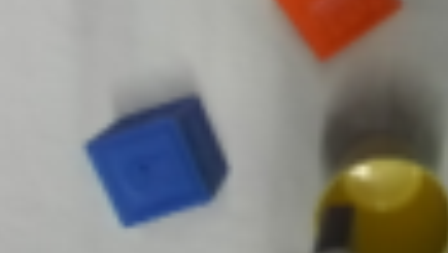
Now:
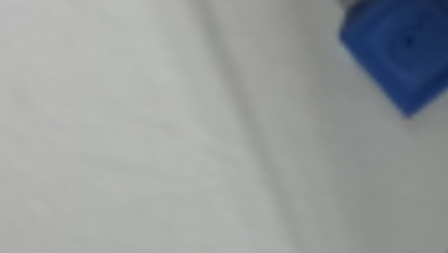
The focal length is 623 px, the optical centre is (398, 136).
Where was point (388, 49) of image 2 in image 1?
[125, 168]
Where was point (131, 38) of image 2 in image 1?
out of view
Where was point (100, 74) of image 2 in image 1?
out of view
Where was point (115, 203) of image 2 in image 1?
out of view
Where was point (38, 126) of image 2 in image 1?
out of view
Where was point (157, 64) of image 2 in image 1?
out of view
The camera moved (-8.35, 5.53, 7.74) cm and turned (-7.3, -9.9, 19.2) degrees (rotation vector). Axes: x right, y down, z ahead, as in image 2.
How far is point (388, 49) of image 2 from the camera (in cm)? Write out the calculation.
Match in image 1: (125, 168)
Lens distortion: small
With the camera's turn undone = (125, 168) rotated by (7.3, 9.9, -19.2) degrees = (256, 156)
Shift in x = 256 − 388 = -132 px
Pixels from centre = 256 − 398 = -142 px
Depth = (focal length × move right − pixels from centre × move ahead) / shift = (623 × (-8.35) − (-142) × 7.74) / (-132) = (-5202.05 − (-1099.08)) / (-132) = -4102.97 / (-132) = 31.1 cm
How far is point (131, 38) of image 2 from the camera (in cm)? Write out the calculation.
Match in image 1: out of view, so can't triangulate
Estimated depth ≈ 35.7 cm
